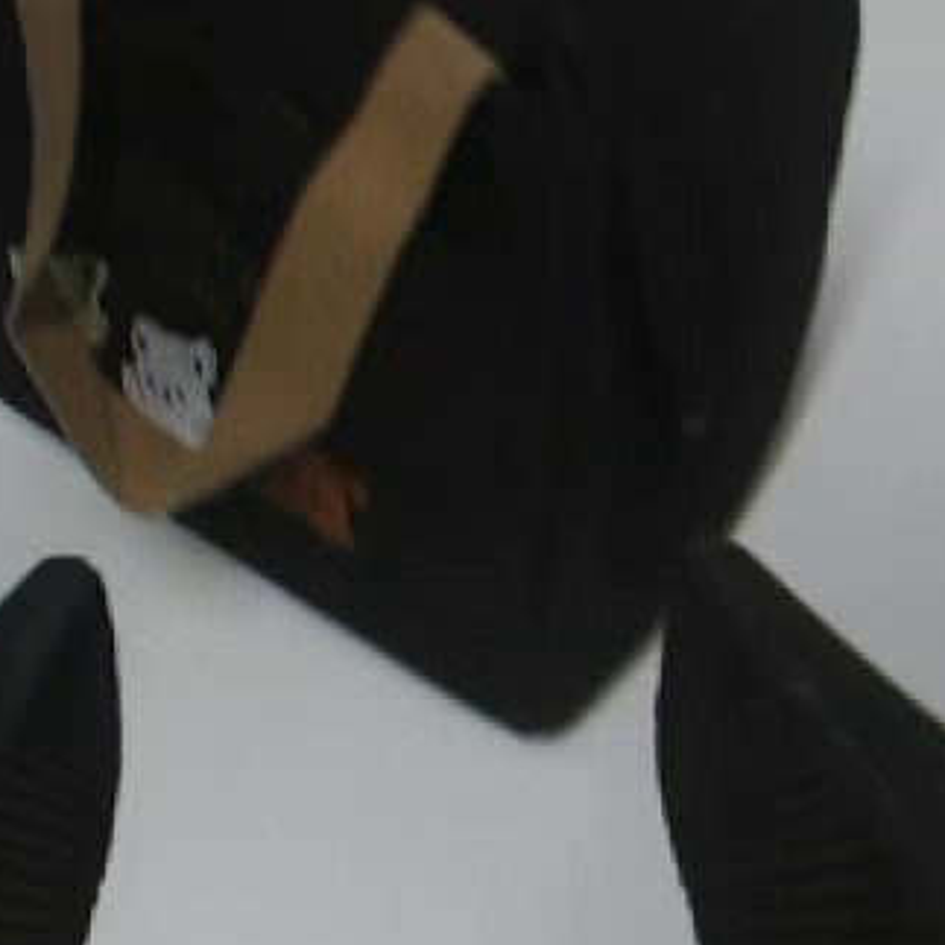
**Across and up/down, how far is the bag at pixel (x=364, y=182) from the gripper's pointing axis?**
Left: 3 millimetres / down: 21 millimetres.

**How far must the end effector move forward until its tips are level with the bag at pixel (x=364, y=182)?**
Around 206 millimetres.

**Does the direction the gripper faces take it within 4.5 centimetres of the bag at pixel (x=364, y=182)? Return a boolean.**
True

